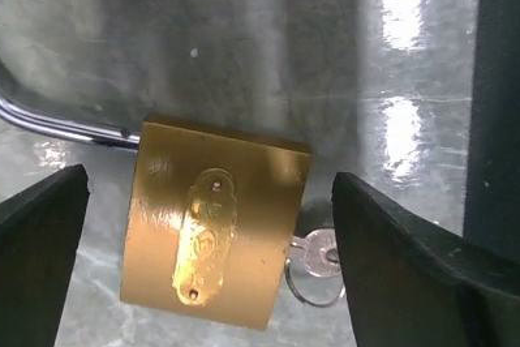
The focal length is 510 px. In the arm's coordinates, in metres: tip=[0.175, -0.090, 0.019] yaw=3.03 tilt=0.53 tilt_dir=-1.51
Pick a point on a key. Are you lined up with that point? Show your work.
Key: pixel (318, 257)
Where the gripper would land: (210, 183)
Error right in the picture ≈ 0.033 m
Error up in the picture ≈ -0.029 m
Picture right, in the arm's axes = (cos(yaw), sin(yaw)) = (cos(3.03), sin(3.03)) = (-0.994, 0.111)
Picture up, in the arm's axes = (-sin(yaw), cos(yaw)) = (-0.111, -0.994)
Move = error right × picture right + error up × picture up = 0.033 × (-0.994, 0.111) + (-0.029) × (-0.111, -0.994) = (-0.030, 0.032) m
Goal = tip + move = (0.175, -0.090) + (-0.030, 0.032) = (0.145, -0.058) m
Length of the move = √((-0.030)² + 0.032²) = 0.044 m
Lined up (within 0.02 m)? 0.044 ≥ 0.02, so no
